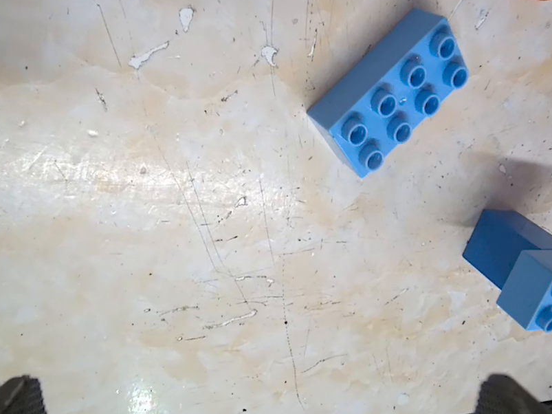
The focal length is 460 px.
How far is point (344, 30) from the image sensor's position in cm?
18.4

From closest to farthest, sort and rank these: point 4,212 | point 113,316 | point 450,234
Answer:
point 4,212
point 113,316
point 450,234

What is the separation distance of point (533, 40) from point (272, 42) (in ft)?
0.480

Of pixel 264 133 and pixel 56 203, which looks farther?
pixel 264 133

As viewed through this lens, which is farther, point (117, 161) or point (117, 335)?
point (117, 335)

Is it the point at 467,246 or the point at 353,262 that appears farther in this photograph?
the point at 467,246

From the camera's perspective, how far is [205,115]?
176 millimetres

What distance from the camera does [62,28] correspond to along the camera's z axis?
14.0 cm

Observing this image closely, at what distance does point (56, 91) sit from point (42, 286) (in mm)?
76

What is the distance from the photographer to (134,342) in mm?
216

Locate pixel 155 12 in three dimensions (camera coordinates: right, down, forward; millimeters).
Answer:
(-41, -63, 149)

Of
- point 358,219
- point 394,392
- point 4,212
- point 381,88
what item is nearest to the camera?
point 4,212

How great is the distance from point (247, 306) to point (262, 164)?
0.073 metres

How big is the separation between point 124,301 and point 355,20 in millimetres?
149

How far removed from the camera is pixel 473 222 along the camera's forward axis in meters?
0.284

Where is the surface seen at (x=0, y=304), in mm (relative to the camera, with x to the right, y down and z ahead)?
(-107, 35, 179)

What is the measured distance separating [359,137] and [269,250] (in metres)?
0.070

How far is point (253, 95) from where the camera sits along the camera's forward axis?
0.181 meters

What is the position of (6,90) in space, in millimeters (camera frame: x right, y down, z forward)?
(-88, -36, 142)

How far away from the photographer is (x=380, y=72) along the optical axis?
0.597ft

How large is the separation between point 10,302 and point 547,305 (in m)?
0.243

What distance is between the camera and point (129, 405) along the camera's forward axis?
23.5cm

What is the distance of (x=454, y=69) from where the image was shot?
18.7cm
